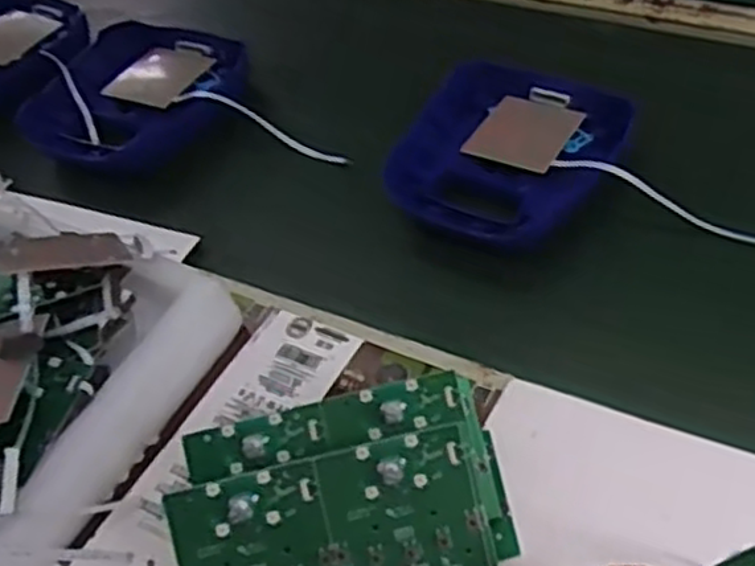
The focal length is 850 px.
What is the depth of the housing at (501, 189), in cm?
66.8
